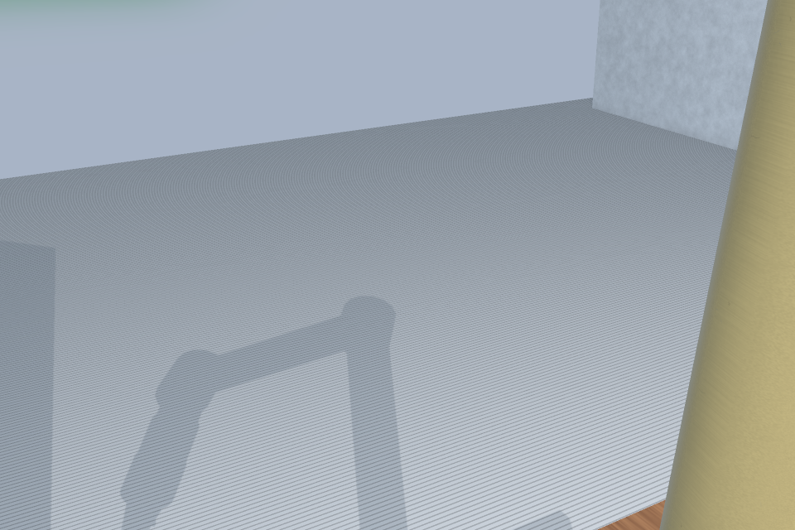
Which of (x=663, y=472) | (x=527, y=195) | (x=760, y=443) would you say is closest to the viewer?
(x=760, y=443)

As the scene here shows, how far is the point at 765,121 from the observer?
0.186m

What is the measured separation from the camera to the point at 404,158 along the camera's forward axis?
4.235m

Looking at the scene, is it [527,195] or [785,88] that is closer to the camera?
[785,88]

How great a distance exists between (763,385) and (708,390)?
0.057 feet

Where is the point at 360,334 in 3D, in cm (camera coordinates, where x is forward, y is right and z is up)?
(243.5, -10.6, -19.9)

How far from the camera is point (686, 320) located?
2.493 metres

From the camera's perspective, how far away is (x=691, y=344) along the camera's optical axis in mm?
2352

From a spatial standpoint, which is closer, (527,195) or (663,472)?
(663,472)

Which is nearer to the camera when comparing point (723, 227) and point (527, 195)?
point (723, 227)

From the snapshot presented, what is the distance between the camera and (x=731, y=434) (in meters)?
0.205

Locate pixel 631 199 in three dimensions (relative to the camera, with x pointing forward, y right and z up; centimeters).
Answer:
(356.4, 98.5, 27.4)

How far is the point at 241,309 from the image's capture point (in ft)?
8.539

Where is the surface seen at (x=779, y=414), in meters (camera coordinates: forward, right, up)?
(0.195, 0.088, -0.034)

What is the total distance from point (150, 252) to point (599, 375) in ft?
5.549

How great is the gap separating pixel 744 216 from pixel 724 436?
5.4 cm

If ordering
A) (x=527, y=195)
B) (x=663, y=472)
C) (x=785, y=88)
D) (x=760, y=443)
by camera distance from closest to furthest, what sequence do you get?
(x=785, y=88)
(x=760, y=443)
(x=663, y=472)
(x=527, y=195)

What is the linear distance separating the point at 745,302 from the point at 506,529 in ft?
5.055

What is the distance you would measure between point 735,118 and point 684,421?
14.524ft

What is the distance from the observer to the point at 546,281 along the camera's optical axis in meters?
2.775

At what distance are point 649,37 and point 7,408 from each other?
3.911 m

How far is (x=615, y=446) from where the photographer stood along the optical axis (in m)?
1.899

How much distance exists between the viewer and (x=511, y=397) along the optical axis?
2.103 meters
